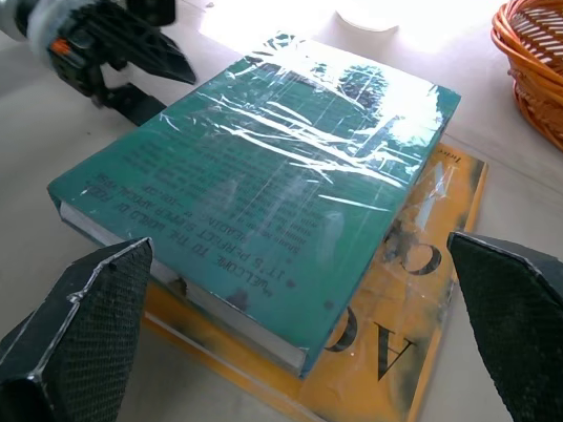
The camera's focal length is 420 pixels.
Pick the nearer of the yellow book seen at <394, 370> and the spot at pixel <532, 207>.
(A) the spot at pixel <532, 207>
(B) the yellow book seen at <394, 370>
B
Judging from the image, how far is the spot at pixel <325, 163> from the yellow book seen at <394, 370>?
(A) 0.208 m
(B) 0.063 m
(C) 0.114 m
C
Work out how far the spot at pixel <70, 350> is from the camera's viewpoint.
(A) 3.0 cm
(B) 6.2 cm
B
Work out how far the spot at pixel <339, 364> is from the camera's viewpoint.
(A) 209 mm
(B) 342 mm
A
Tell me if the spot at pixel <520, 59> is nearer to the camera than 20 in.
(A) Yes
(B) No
A
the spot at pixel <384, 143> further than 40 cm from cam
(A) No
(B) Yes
A
